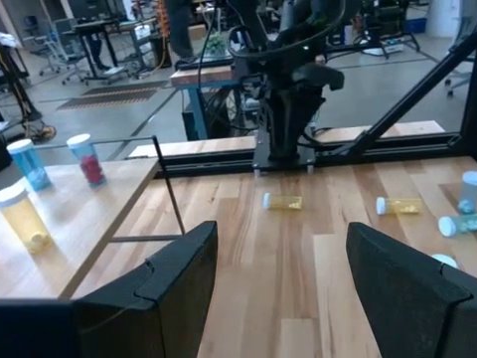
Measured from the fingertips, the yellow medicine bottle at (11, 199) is 27.6cm away.
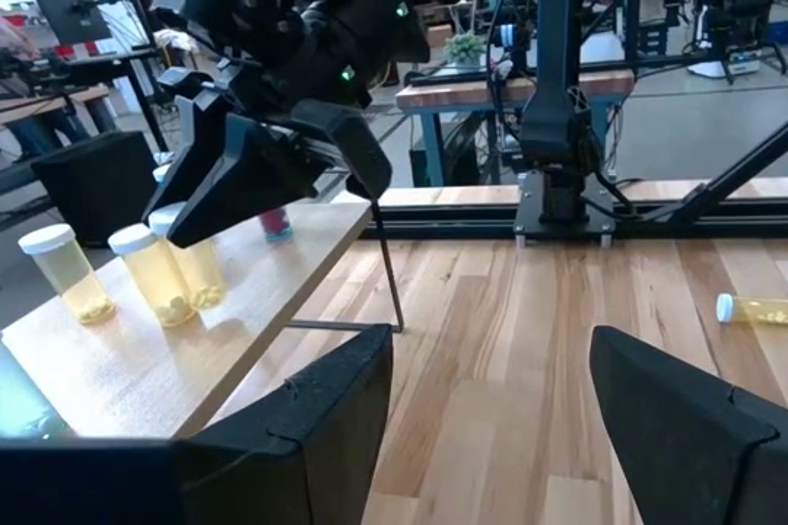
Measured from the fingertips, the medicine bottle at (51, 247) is 31.2cm away.
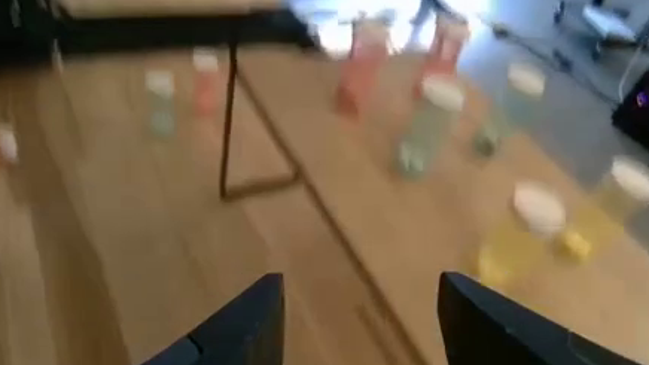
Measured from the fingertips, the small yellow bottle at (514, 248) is 16.7cm away.
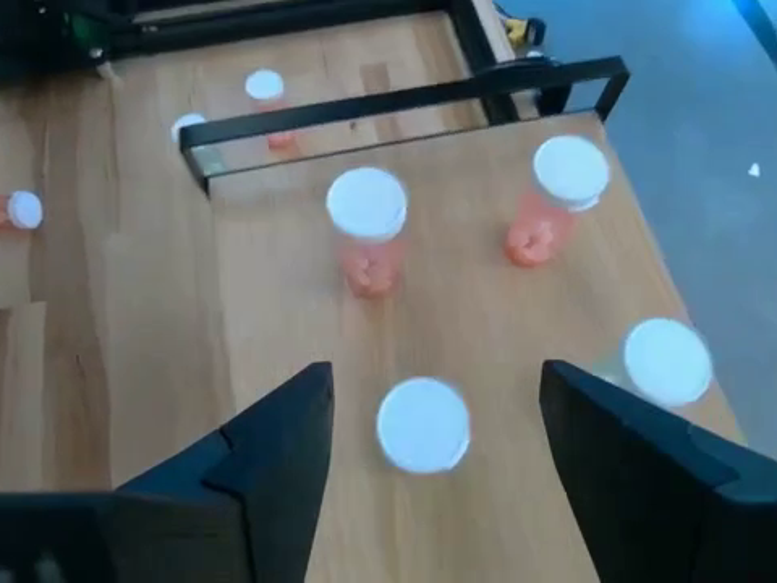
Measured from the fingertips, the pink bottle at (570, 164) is 10.9cm away.
